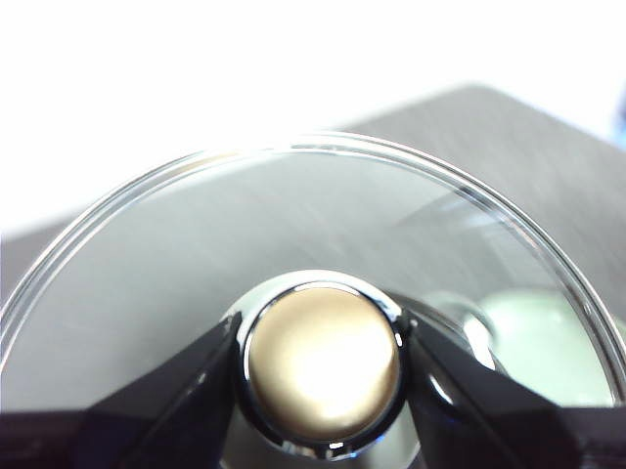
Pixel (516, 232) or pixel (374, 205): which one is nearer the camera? Looking at pixel (516, 232) and pixel (374, 205), what sits nearer the lens is pixel (516, 232).
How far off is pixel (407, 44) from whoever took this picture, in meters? Pixel (407, 44) sits 0.850 m from the camera.
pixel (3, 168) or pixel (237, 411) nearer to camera Looking at pixel (3, 168) and pixel (237, 411), the camera sits closer to pixel (237, 411).
